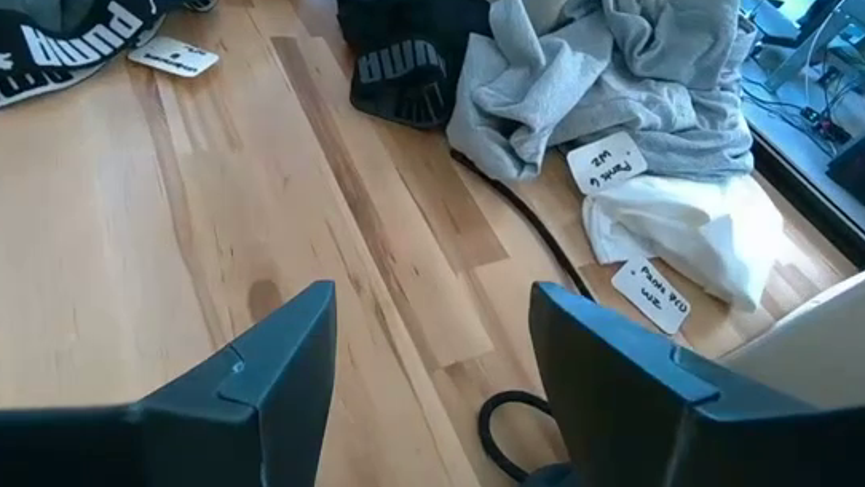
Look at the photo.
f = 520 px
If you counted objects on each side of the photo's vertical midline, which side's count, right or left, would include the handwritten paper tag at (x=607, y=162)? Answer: right
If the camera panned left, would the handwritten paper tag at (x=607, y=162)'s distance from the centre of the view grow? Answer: yes
